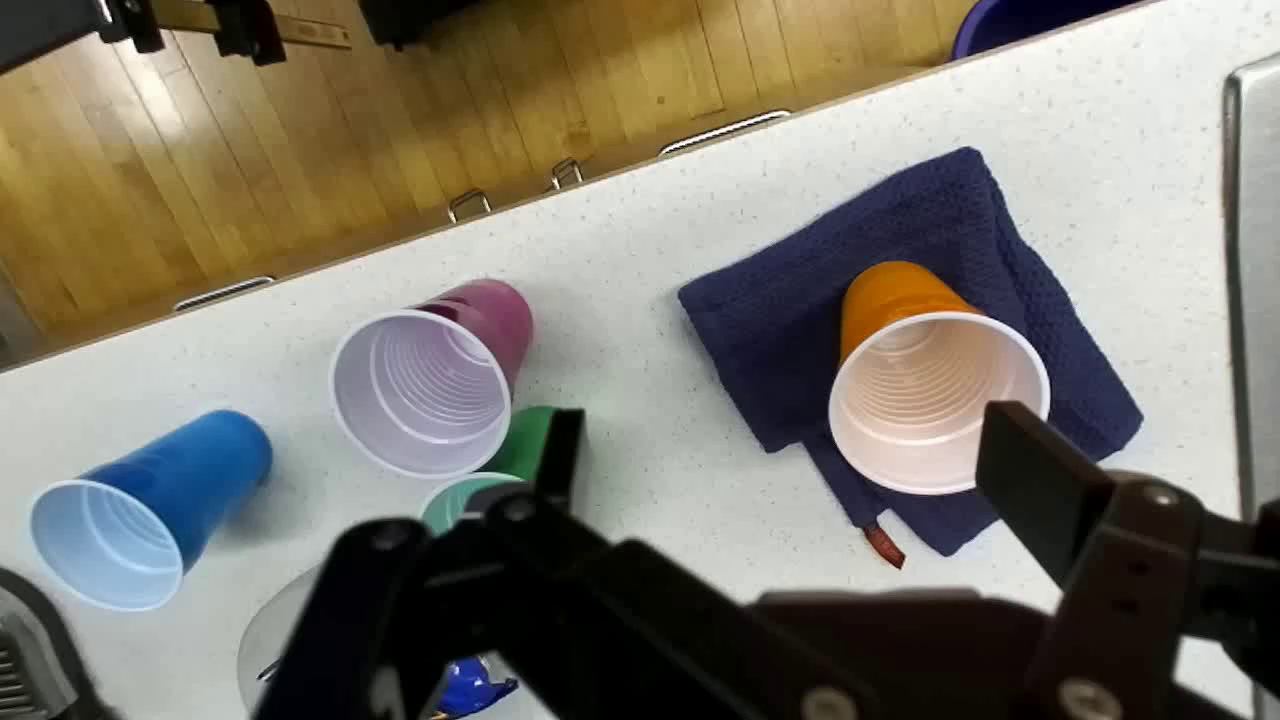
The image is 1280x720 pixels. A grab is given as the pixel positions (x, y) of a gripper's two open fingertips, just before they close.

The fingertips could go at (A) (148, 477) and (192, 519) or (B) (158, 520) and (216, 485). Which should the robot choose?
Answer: B

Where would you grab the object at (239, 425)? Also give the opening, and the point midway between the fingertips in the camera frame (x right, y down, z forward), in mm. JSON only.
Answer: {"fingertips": [[116, 439], [222, 554]], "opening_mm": 89, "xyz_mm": [-277, 81, 429]}

